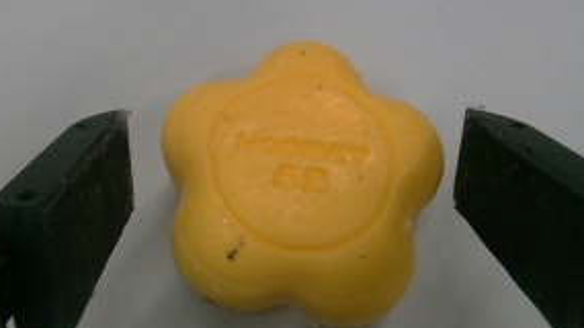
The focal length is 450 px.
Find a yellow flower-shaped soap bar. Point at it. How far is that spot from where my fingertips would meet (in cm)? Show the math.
Where the fingertips would meet: at (286, 140), depth ≈ 11.4 cm
Yellow flower-shaped soap bar: at (304, 156), depth ≈ 9.3 cm
Ahead = object depth - fingertip depth = 9.3 - 11.4 = -2.1 cm
Right of the fingertips ≈ 0.2 cm
Down from the fingertips ≈ 0.2 cm
Total distance = √(ahead² + right² + down²) = √((-2.1)² + 0.2² + 0.2²) = 2.1 cm
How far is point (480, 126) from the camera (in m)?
0.086
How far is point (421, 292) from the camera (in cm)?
11.3
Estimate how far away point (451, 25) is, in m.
0.149
